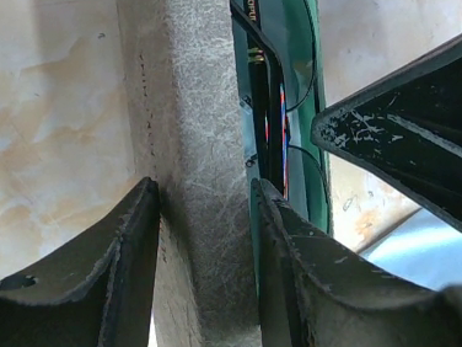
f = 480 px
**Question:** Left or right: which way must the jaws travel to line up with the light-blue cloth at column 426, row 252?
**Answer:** Right, that's it.

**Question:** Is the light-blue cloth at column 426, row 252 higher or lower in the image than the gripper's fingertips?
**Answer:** The light-blue cloth at column 426, row 252 is lower in the image.

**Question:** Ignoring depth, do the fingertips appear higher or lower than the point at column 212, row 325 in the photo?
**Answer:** In the photo, the fingertips appear higher than the point at column 212, row 325.

